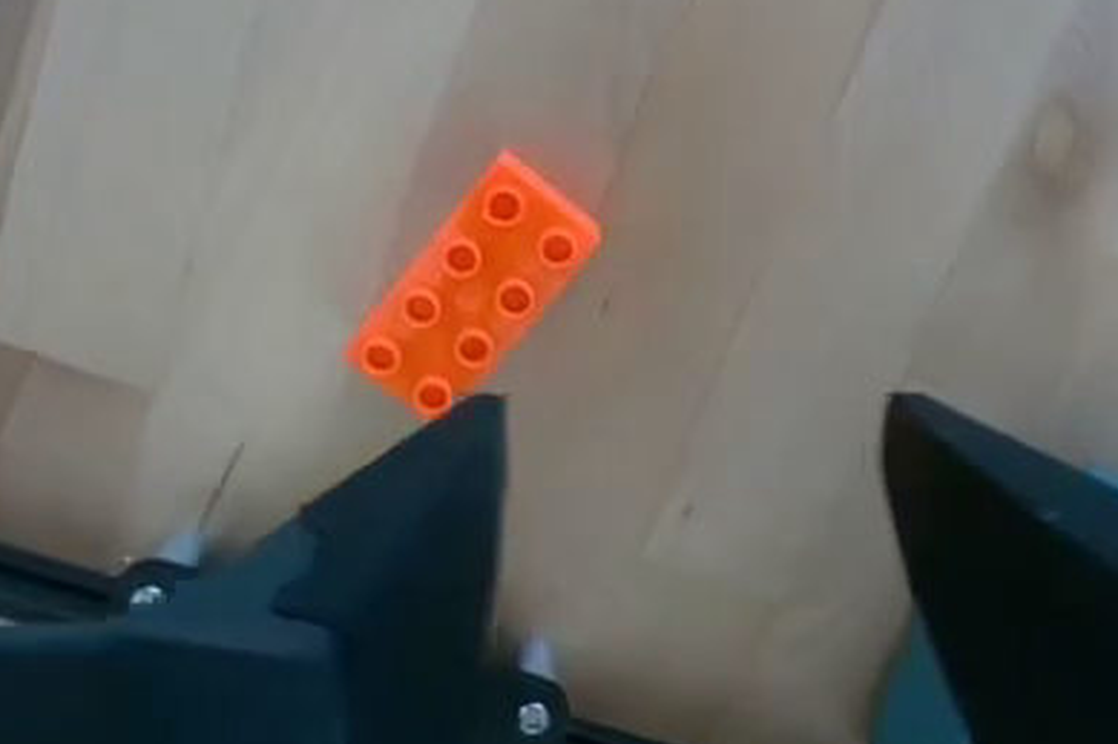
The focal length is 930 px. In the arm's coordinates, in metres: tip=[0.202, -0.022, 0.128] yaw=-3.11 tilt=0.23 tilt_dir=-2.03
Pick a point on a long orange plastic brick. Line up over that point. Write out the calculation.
Long orange plastic brick: pixel (481, 282)
Going straight down, the gripper lands at: (580, 272)
Offset right in the picture ≈ -0.026 m
Offset up in the picture ≈ 0.001 m
Picture right, in the arm's axes = (cos(yaw), sin(yaw)) = (cos(-3.11), sin(-3.11)) = (-1.000, -0.032)
Picture up, in the arm's axes = (-sin(yaw), cos(yaw)) = (0.032, -1.000)
Move = offset right · picture right + offset up · picture up = -0.026 · (-1.000, -0.032) + 0.001 · (0.032, -1.000) = (0.026, 0.000) m
New position = tip + move = (0.202, -0.022) + (0.026, 0.000) = (0.228, -0.022) m
Distance to move = √(0.026² + 0.000²) = 0.026 m
Lined up already (within 0.02 m)? 0.026 ≥ 0.02, so no
